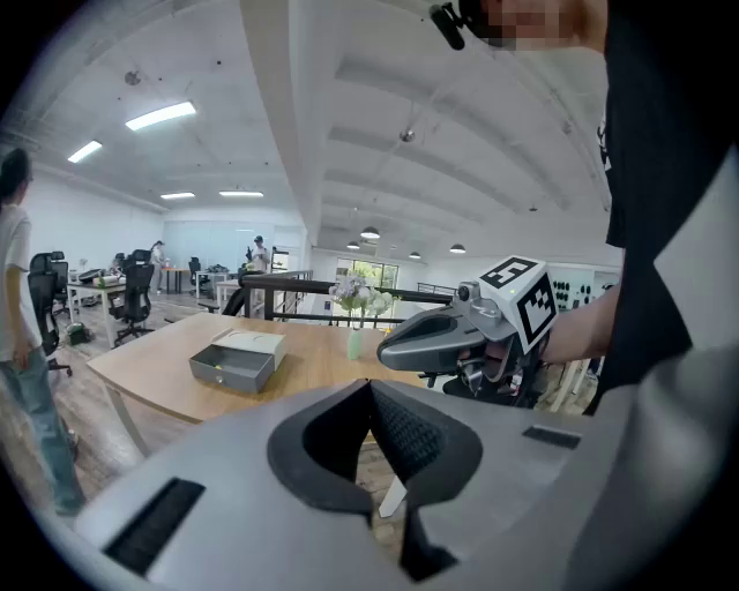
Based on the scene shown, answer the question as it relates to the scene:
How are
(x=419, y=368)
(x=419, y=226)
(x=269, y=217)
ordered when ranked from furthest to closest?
(x=419, y=226) > (x=269, y=217) > (x=419, y=368)

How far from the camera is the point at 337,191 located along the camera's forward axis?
14.696 feet

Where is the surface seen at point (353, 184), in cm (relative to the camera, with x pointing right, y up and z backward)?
(-42.8, 293.6, -413.5)

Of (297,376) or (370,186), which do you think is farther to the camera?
(370,186)

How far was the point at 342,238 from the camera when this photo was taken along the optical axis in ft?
20.376

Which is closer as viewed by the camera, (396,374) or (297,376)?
(297,376)

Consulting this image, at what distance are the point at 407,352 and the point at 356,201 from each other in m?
5.614

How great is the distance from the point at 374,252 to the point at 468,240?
11.520ft

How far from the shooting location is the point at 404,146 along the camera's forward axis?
9.182ft

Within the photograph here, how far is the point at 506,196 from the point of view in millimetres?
3642

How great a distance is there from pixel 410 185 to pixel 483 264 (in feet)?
13.009

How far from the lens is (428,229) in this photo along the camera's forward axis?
6.010 m

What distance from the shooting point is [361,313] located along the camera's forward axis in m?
0.667

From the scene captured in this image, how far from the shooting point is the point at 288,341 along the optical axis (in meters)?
0.769

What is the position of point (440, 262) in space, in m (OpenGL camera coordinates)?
(2.743, 1.280, -6.479)

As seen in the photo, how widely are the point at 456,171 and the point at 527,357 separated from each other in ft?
15.298

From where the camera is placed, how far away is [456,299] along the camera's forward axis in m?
0.211

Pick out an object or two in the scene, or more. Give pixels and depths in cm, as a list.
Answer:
- box (236,364): 49.1 cm
